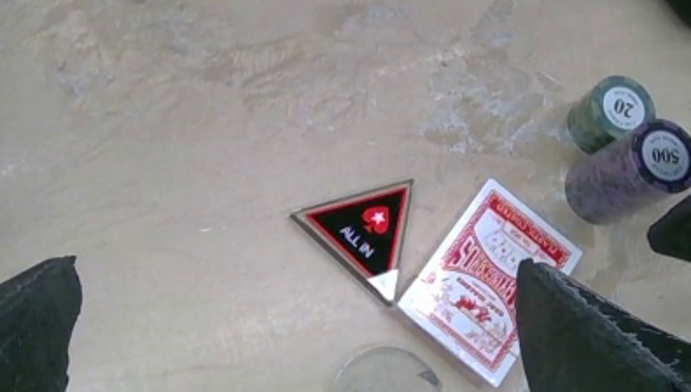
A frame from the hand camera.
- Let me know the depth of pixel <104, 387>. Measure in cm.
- about 35.9 cm
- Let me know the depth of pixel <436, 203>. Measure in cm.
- about 42.0 cm
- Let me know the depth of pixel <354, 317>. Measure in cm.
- about 39.4 cm
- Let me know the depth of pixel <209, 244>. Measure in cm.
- about 38.7 cm
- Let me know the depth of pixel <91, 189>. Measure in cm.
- about 38.2 cm
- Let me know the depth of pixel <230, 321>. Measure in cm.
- about 38.0 cm
